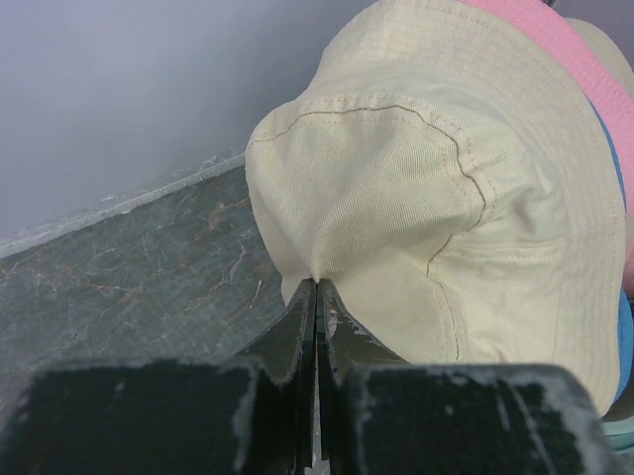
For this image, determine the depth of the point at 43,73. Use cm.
28.8
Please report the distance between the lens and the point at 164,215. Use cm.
44.8
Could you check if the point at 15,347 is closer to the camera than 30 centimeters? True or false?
False.
